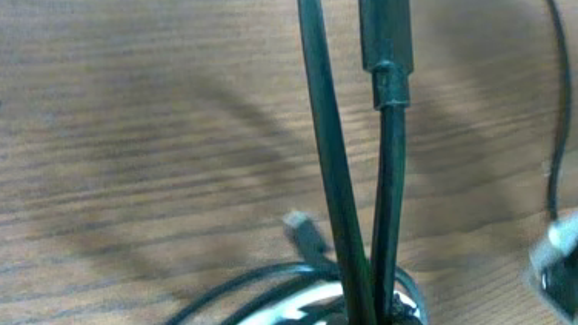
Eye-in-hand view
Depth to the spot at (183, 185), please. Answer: About 26.6 cm.
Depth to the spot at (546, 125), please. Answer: About 34.5 cm.
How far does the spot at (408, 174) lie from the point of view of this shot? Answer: About 30.3 cm.
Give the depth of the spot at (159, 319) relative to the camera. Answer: About 24.9 cm.
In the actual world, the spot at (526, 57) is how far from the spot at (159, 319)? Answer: About 30.4 cm.
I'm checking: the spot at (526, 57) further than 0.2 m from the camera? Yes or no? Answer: Yes.
